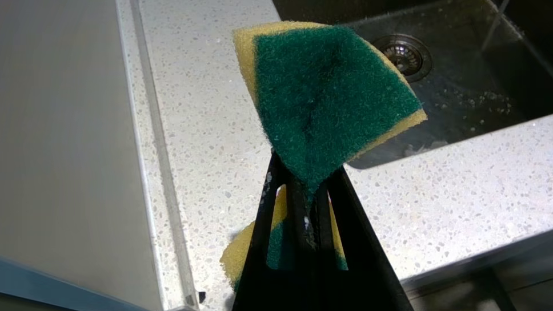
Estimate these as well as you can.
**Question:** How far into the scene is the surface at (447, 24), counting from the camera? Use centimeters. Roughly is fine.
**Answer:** 62 cm

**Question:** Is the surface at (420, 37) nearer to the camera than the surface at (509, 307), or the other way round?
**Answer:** the surface at (420, 37)

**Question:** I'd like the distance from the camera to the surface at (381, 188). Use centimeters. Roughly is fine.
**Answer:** 32 cm

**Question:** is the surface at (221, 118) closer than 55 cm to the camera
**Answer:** yep

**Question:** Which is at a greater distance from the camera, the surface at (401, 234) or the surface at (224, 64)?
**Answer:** the surface at (224, 64)

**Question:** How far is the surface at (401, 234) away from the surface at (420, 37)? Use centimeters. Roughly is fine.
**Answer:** 42 cm

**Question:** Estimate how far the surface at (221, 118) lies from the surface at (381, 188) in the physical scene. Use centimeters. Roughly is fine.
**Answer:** 16 cm

